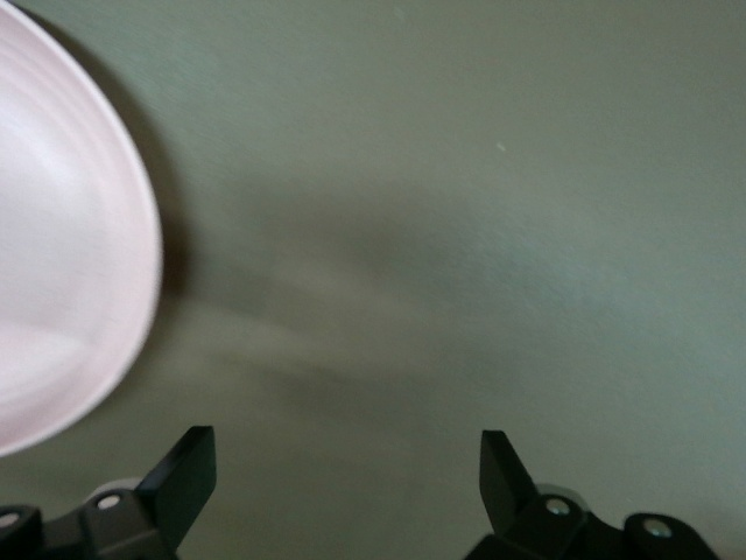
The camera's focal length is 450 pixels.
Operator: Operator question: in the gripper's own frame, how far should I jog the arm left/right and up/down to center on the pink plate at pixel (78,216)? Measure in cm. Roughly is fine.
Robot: 12 left, 9 up
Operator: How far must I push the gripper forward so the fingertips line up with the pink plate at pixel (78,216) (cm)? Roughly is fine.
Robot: 3
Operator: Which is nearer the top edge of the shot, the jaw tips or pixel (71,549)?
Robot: the jaw tips
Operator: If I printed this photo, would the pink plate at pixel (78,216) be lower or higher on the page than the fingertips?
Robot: higher
